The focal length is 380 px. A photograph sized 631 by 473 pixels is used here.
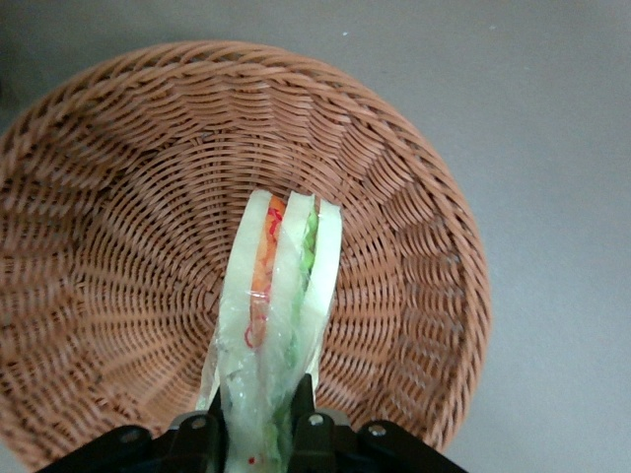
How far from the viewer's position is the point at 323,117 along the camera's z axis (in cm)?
20.4

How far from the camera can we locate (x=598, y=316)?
10.51 inches

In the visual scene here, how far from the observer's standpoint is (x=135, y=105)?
200mm

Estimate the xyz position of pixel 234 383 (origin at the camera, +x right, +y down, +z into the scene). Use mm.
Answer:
(-30, 50, 135)

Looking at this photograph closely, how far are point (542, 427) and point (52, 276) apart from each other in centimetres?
35.3

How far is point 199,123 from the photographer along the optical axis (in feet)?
0.736

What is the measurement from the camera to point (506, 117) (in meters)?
0.243

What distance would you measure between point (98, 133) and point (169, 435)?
0.547 ft

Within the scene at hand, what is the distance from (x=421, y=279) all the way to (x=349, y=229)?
0.176 ft

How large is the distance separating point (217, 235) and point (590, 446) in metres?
0.312

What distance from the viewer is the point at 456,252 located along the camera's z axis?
204 mm

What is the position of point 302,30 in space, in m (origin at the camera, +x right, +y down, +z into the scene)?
(-0.010, -0.129, 0.232)

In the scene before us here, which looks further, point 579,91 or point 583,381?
point 583,381

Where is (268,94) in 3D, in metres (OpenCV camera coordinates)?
(-0.026, -0.078, 0.201)

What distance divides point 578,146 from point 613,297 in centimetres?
10.9

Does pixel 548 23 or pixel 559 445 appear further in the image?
pixel 559 445

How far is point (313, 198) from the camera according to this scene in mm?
180

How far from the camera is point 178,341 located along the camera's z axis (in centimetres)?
24.9

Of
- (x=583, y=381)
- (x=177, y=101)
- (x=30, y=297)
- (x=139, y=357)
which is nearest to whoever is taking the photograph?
(x=177, y=101)

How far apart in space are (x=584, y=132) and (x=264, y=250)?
0.225 m

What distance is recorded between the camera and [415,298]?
243 mm

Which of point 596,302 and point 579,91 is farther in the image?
point 596,302

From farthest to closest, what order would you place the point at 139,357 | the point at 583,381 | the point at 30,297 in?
the point at 583,381, the point at 139,357, the point at 30,297
